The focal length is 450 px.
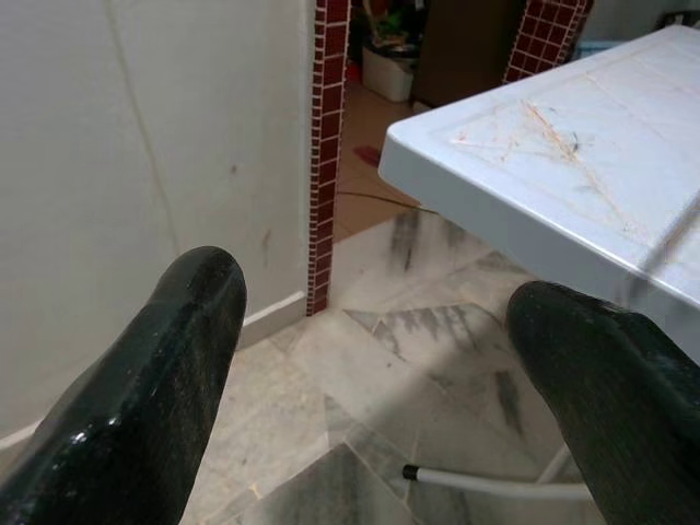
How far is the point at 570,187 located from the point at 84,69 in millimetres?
584

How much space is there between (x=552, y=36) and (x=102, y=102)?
1.25 m

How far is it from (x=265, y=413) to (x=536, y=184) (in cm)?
78.5

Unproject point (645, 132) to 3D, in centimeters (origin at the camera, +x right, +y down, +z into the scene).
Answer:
(28.2, -12.5, 42.1)

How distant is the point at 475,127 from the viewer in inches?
15.27

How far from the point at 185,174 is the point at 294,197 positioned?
0.24 meters

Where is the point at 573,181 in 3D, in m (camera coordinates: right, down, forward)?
(0.170, -0.063, 0.336)

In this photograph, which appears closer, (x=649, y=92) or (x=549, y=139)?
(x=549, y=139)

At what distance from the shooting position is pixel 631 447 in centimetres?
6.6

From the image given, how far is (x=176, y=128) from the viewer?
2.224ft

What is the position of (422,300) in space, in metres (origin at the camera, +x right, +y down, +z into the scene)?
(0.195, 0.102, 1.217)

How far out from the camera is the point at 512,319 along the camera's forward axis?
0.10 m

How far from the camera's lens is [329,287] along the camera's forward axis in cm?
112.4

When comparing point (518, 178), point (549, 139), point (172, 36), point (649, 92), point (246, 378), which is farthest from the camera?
point (246, 378)

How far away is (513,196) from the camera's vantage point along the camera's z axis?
312 millimetres

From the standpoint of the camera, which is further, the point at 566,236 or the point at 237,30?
the point at 237,30

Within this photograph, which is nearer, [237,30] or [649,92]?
[649,92]

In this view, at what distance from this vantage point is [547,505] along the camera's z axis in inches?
33.45

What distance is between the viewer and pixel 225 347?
0.293 ft

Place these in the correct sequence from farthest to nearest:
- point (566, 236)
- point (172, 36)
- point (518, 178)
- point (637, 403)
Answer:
1. point (172, 36)
2. point (518, 178)
3. point (566, 236)
4. point (637, 403)

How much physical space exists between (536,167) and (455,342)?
82.8 centimetres

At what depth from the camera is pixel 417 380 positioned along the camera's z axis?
1025mm

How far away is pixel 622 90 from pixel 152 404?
603 millimetres
